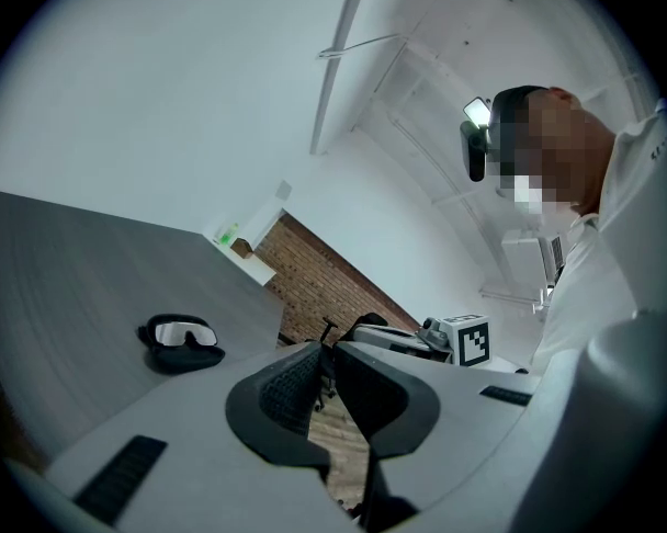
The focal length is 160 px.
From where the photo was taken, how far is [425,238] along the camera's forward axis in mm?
2401

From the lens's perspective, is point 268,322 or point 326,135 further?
point 326,135

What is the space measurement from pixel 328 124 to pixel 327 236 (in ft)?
4.138

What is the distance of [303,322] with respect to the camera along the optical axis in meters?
2.285

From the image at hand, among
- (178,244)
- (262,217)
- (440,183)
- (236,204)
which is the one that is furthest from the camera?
(440,183)

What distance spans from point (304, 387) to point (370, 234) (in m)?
2.233

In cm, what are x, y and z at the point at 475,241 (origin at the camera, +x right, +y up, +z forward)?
(247.3, 41.9, 239.6)

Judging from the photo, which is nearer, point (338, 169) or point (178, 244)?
point (178, 244)

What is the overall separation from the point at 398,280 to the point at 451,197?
142.9 centimetres

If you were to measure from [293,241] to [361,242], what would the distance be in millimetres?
904

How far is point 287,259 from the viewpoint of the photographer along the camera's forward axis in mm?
2155

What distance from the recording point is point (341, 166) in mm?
2013

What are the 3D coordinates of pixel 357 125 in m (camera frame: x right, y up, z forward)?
(0.364, 2.047, 1.972)

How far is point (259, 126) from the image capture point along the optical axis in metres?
0.748

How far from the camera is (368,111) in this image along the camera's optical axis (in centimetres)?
170.0

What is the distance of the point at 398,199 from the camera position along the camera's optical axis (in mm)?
2239

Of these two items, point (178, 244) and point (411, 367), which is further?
point (178, 244)

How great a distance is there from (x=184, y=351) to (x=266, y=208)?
1868 millimetres

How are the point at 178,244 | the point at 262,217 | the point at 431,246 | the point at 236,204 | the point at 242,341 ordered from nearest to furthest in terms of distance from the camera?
1. the point at 242,341
2. the point at 178,244
3. the point at 236,204
4. the point at 262,217
5. the point at 431,246

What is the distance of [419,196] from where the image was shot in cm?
231.6

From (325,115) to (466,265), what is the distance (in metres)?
3.266

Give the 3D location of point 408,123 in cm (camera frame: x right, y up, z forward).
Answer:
(98.1, 182.0, 163.0)

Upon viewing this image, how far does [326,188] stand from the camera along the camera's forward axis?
6.568 ft
